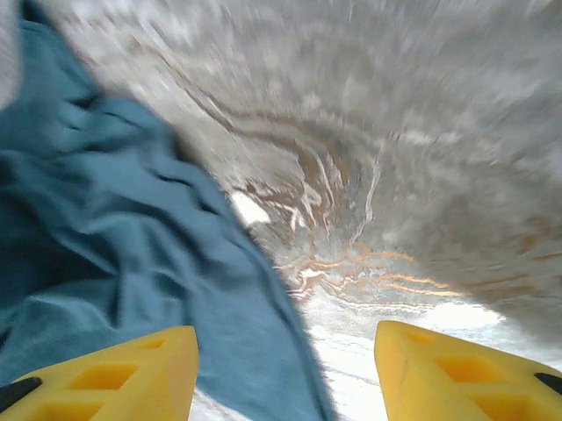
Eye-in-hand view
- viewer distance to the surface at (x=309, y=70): 4 inches
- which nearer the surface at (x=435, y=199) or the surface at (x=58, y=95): the surface at (x=435, y=199)
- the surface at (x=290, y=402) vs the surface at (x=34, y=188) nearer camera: the surface at (x=290, y=402)
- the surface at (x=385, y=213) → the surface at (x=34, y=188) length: 8 inches
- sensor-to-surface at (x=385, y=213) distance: 4 inches
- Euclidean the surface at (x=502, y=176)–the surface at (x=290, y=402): 6 inches
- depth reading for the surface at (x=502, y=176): 3 inches
